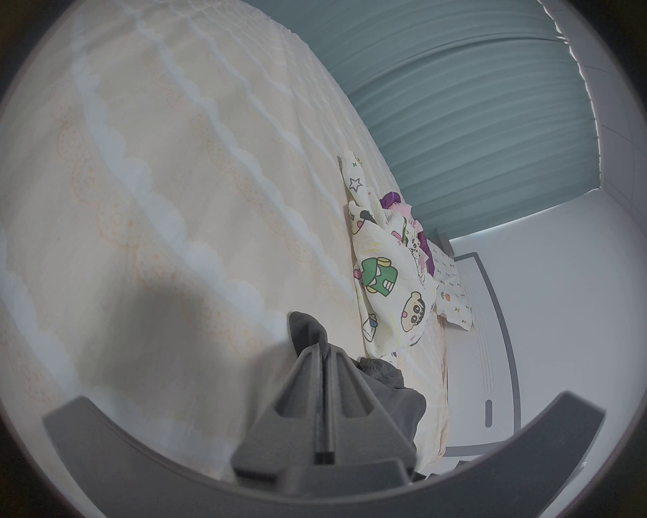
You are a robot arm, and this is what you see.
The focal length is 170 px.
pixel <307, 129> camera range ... 20.5 centimeters
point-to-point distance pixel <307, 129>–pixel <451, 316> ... 114.8 centimeters
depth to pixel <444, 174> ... 120.8 centimeters
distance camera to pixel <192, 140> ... 7.9 centimeters
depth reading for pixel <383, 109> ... 101.9 centimeters
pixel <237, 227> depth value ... 9.8 centimeters
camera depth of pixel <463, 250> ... 137.1 centimeters
